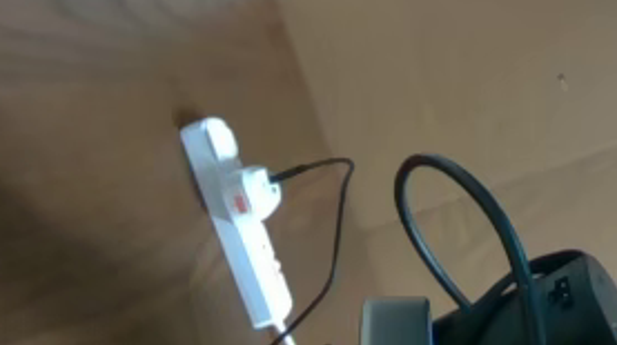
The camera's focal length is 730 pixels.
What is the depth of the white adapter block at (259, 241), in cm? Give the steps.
Physical size ≈ 21.0 cm
Edge pixels: (211, 118), (288, 313)
Apparent size = sqrt((288 - 211)^2 + (313 - 118)^2) = 210 px
Depth = focal length * physical size / apparent size = 730 * 21.0 / 210 = 73.0 cm
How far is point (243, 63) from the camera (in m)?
0.919
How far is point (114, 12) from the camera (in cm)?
65.7
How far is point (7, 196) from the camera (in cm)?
45.4
